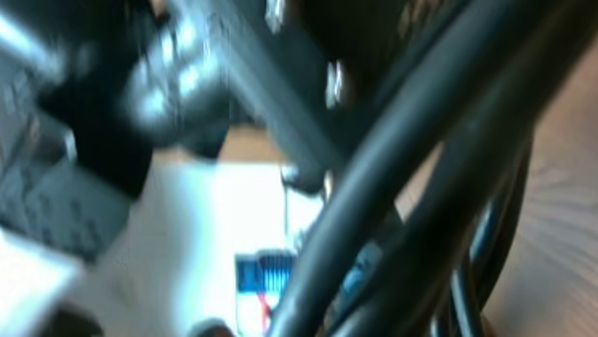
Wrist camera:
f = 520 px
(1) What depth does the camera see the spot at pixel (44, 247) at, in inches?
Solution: Approx. 10.1 inches.
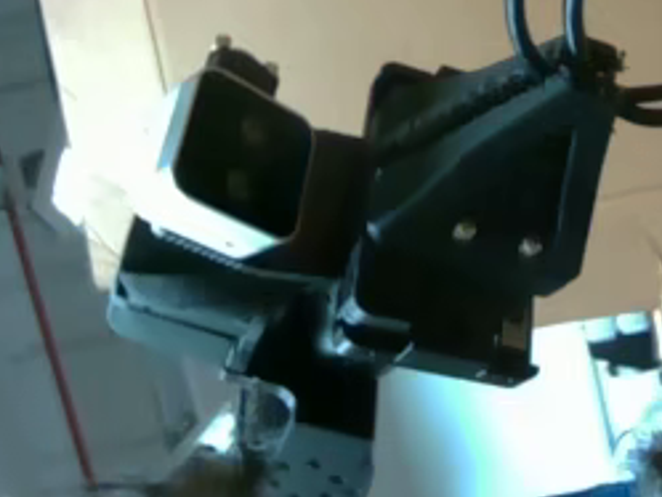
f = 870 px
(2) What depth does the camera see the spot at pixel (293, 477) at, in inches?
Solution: Approx. 14.9 inches.
